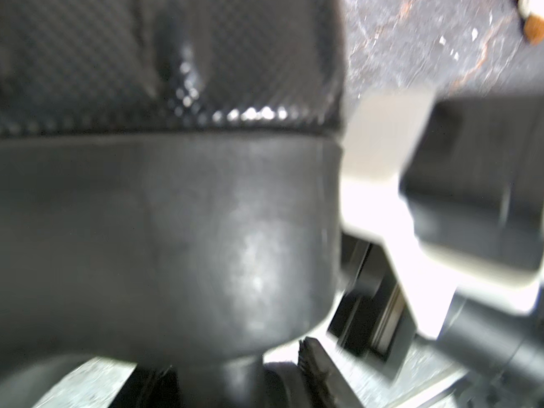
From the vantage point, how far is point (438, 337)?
0.421ft

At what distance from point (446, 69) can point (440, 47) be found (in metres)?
0.025

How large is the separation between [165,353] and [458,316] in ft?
0.400

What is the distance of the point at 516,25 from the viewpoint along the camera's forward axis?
1.301ft

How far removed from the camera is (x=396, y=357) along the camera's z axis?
12.1 cm

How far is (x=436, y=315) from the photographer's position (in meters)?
0.117

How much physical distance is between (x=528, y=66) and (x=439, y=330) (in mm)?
427

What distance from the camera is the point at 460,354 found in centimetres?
12.8

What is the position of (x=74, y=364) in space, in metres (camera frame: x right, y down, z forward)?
(-0.042, 0.032, 0.054)

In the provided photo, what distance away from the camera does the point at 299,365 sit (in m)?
0.085

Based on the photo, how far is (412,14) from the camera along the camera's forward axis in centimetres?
34.7

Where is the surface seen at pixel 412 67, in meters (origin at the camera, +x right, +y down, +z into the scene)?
(0.156, -0.145, 0.343)

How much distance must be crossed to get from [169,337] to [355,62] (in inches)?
13.33

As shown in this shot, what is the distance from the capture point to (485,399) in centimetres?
32.6

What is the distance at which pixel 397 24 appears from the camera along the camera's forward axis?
34.0 centimetres

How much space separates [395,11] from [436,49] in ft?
0.212

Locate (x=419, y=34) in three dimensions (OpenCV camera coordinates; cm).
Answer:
(16.7, -18.4, 34.9)
